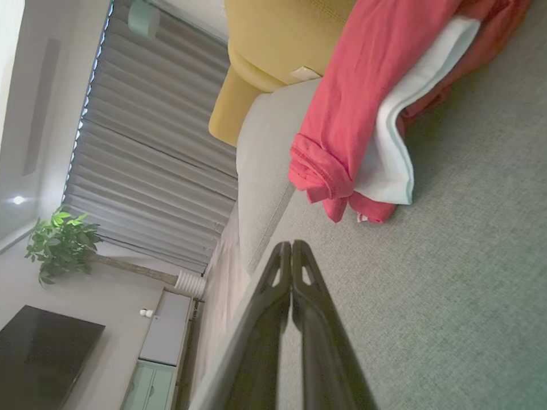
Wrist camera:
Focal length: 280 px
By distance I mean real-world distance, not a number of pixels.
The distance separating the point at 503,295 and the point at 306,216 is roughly 23cm.
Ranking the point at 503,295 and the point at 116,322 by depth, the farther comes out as the point at 116,322.
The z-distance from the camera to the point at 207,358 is 215cm.
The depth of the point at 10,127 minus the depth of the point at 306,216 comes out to 245cm.
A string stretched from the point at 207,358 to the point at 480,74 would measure 245cm.
